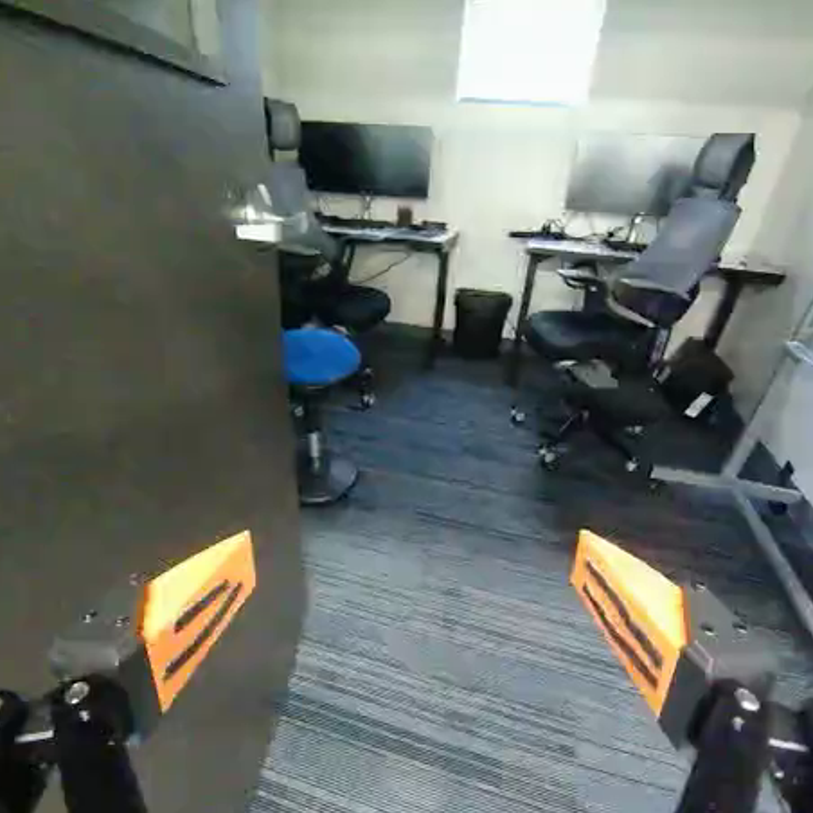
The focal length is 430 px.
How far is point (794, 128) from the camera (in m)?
2.113
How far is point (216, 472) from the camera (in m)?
0.582
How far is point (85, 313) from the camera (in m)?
0.333
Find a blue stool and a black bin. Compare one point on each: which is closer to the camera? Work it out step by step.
Blue stool: at (322, 357), depth ≈ 129.8 cm
Black bin: at (482, 310), depth ≈ 275.1 cm
Depths: 129.8 < 275.1
Closer: blue stool
